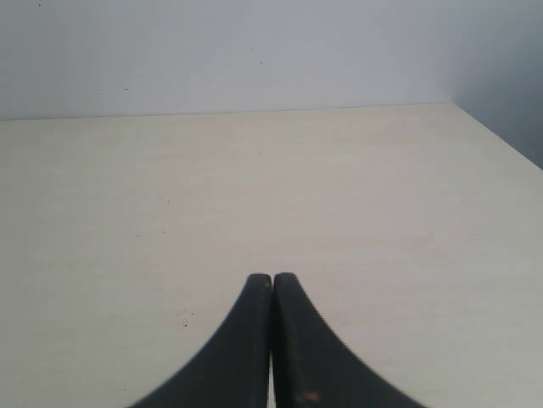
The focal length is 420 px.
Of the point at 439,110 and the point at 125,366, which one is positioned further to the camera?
the point at 439,110

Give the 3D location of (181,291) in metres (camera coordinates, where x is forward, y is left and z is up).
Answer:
(0.344, 0.073, -0.085)

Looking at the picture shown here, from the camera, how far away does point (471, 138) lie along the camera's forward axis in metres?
0.579

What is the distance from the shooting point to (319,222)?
42.3cm

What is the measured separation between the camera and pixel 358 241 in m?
0.398

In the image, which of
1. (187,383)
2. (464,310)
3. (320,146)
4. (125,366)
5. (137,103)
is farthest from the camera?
(137,103)

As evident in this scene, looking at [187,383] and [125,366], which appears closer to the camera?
[187,383]

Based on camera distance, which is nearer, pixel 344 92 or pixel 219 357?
pixel 219 357

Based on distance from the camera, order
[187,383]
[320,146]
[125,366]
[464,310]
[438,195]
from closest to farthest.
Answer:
[187,383], [125,366], [464,310], [438,195], [320,146]

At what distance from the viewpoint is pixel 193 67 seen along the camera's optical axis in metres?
0.610

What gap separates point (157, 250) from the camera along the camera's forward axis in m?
0.387

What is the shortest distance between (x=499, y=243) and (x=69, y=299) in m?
0.383

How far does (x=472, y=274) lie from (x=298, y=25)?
0.403m

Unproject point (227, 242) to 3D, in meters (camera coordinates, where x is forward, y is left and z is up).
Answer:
(0.396, 0.040, -0.053)

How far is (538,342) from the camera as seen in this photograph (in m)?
0.306

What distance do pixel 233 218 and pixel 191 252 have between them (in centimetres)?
6.3

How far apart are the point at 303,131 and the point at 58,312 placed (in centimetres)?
39.0

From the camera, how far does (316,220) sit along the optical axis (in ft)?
1.396

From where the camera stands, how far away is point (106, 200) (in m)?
0.455

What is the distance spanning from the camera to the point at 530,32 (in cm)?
64.2

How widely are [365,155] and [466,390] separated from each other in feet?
1.052

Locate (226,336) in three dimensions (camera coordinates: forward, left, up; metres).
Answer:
(0.083, 0.009, -0.029)

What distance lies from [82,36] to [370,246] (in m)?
0.472
